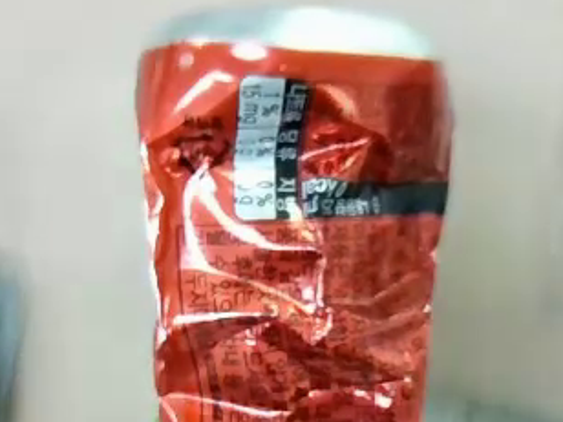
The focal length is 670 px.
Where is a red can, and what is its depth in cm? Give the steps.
Position in the image: (286, 320)
Edges: (156, 356), (426, 356)
Apparent size = 426 - 156 = 270 px
Actual size ~ 4.3 cm
Depth = focal length * actual size / apparent size = 670 * 4.3 / 270 = 10.7 cm
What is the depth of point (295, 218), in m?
0.094
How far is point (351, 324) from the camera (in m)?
0.099
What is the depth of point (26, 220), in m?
0.341
